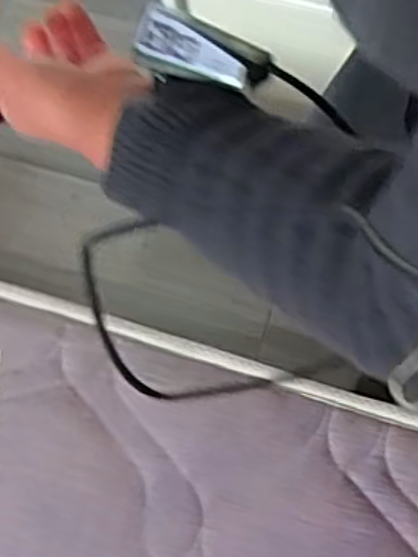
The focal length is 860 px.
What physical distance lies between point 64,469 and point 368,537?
0.877ft

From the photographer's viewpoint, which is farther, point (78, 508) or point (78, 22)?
point (78, 508)

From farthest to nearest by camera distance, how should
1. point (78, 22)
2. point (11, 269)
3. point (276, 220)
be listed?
point (11, 269)
point (78, 22)
point (276, 220)

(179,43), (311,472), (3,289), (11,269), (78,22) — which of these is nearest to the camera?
(179,43)

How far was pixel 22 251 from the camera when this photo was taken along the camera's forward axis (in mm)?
1500

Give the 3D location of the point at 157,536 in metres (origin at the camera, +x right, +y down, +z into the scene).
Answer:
(-0.042, 0.216, 0.745)

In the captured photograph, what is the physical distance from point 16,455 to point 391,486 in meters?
0.327

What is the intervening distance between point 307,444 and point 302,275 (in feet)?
1.454

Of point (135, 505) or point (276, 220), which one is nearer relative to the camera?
point (276, 220)

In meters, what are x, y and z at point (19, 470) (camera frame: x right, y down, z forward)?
(-0.165, 0.166, 0.774)

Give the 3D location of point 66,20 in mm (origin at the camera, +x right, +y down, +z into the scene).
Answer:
(-91, -164, 542)

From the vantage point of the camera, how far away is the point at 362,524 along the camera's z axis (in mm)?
730

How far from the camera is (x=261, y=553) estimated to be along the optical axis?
735 millimetres

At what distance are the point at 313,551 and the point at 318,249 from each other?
1.489 ft

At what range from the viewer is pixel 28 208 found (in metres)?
1.534

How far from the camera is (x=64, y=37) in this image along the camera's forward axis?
55.0 centimetres

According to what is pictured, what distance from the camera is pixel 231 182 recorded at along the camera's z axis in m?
0.384

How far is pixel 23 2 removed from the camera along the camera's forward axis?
1.522m

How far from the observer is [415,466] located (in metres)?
0.740

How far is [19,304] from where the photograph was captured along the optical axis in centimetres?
83.8

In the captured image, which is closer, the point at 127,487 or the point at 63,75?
the point at 63,75

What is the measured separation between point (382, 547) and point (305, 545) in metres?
0.063

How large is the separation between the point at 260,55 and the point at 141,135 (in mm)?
74
